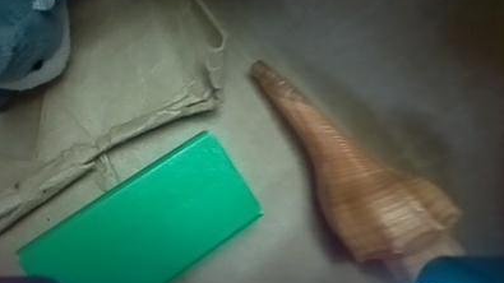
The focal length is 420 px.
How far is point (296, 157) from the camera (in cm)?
13.6
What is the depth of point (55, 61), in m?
0.115
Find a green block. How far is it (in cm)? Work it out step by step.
Pixel: (132, 240)
Opposite edges: (111, 189), (169, 279)
Size in the image = √((169 - 111)² + (279 - 189)²) = 107 px
Real size ≈ 2.9 cm
Depth = focal length · real size / size in the image = 420 · 2.9 / 107 = 11.4 cm
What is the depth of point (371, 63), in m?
0.131
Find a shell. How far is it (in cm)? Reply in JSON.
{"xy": [389, 214], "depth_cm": 10.9}
